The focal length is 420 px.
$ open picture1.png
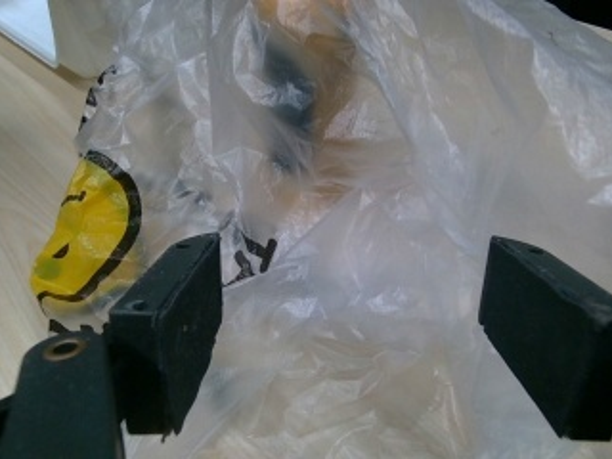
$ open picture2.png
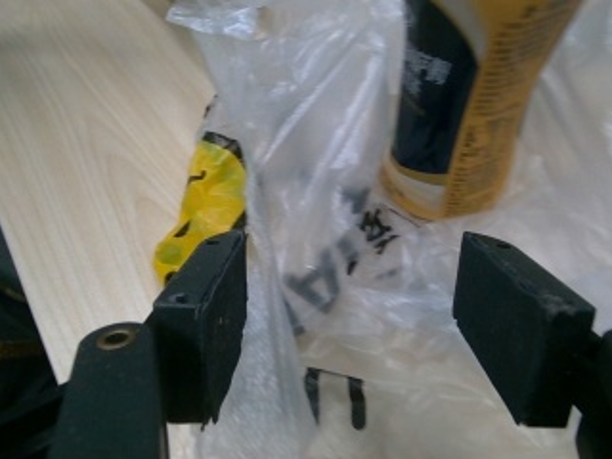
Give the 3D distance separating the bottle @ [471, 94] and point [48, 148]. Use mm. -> That's roughly 248 millimeters.
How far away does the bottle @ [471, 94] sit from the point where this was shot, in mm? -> 140 millimeters.
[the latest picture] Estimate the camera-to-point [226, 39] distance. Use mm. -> That's 215 millimeters.
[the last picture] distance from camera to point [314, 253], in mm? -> Estimated at 162 millimeters.
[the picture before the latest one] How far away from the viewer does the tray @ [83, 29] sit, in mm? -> It's about 316 millimeters away.
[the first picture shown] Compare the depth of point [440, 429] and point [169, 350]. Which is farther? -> That would be point [440, 429].
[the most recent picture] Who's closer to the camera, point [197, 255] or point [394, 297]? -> Looks like point [197, 255].
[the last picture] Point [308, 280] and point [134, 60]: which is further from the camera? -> Point [134, 60], by depth.
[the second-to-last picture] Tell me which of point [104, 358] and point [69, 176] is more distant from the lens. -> Probably point [69, 176].
